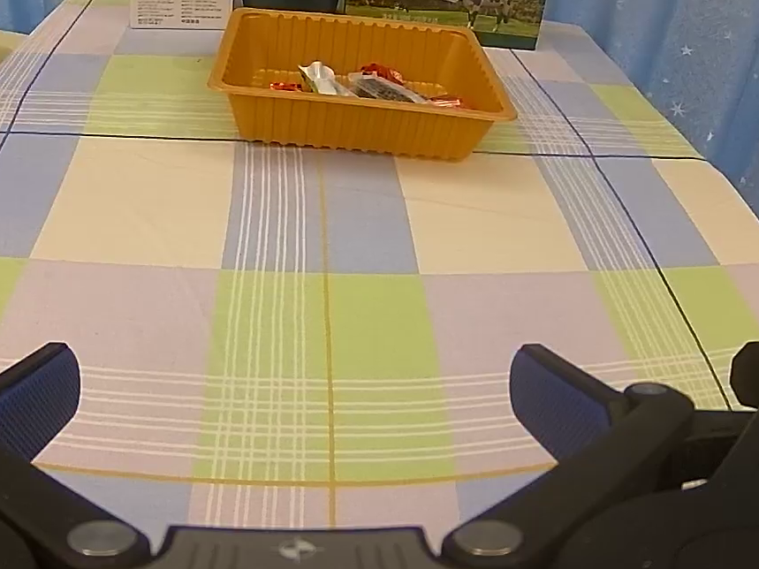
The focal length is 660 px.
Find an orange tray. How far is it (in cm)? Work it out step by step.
Position in the image: (358, 139)
Opposite edges: (211, 70), (509, 99)
Size in pixels = sqrt((509 - 211)^2 + (99 - 70)^2) = 299 px
Real size: about 27.2 cm
Distance from the camera = focal length * real size / size in pixels = 660 * 27.2 / 299 = 60.0 cm
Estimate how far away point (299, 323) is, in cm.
43.7
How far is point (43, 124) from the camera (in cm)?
61.2
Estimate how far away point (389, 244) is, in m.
0.512
